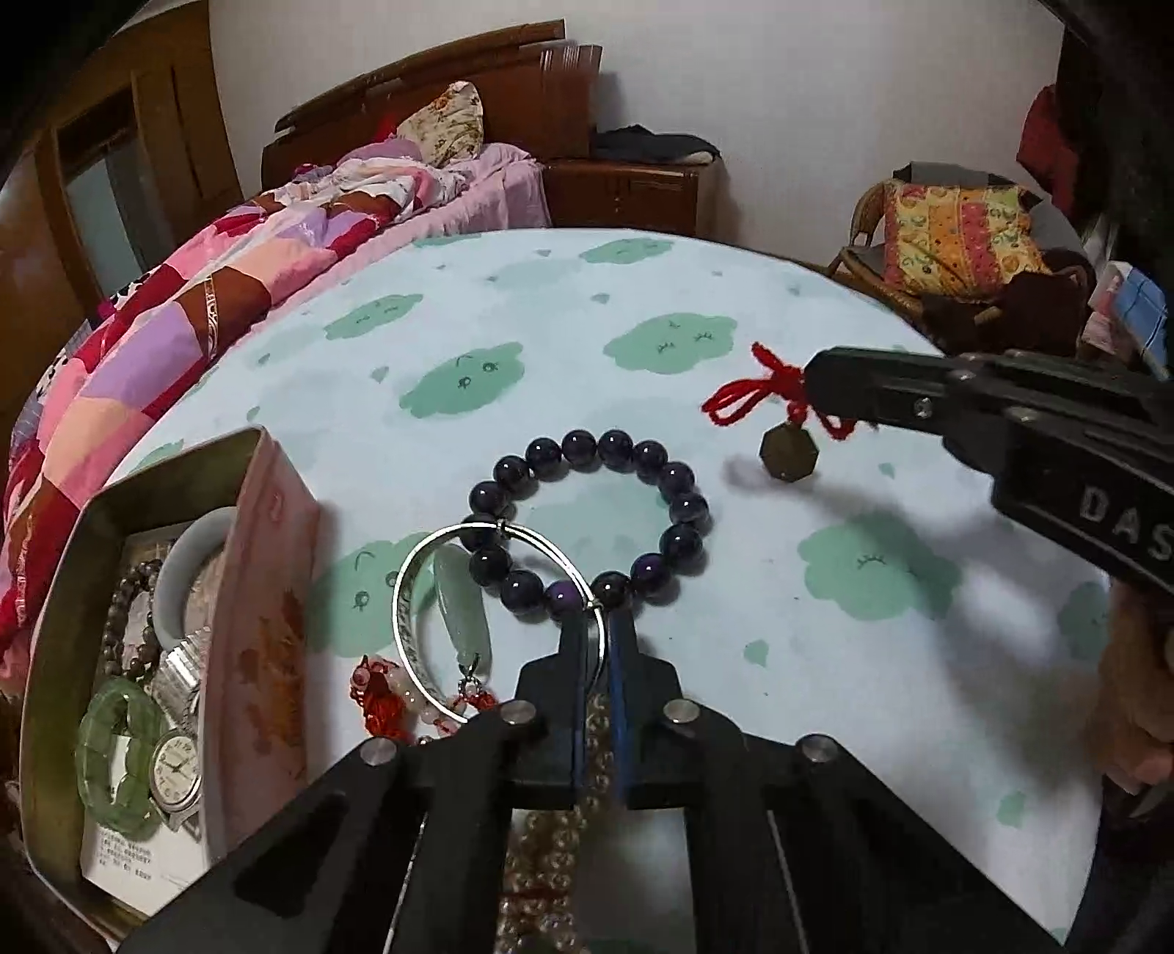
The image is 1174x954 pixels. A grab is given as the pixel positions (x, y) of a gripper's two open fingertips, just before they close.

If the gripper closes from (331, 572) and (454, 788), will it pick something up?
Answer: No

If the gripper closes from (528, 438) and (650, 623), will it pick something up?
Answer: Yes

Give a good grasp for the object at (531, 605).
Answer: [[483, 465], [643, 633]]

